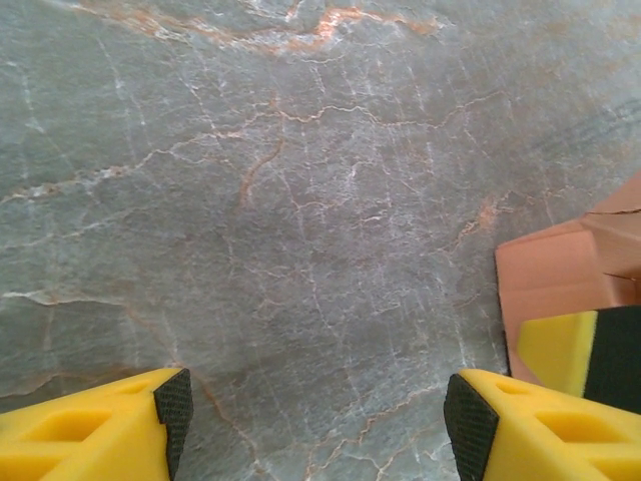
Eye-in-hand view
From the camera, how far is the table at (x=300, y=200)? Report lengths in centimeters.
It's 13.5 centimeters away.

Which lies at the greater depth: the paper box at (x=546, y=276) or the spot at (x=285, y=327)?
That would be the paper box at (x=546, y=276).

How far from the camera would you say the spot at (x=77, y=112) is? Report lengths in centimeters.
I'd say 10.3 centimeters.

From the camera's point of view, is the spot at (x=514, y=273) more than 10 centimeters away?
yes

